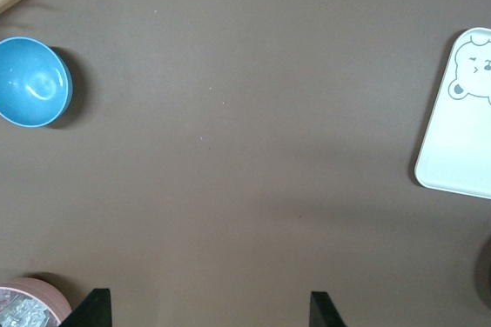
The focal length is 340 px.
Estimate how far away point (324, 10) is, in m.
0.54
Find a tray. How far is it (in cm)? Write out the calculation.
Position in the image: (462, 159)
Edge pixels: (461, 34), (461, 193)
Size in the image = 193 − 34 = 159 px
Real size ≈ 26.9 cm
Distance = focal length × real size / size in the image = 340 × 26.9 / 159 = 57.5 cm
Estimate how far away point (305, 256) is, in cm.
63.4
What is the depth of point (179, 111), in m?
0.58
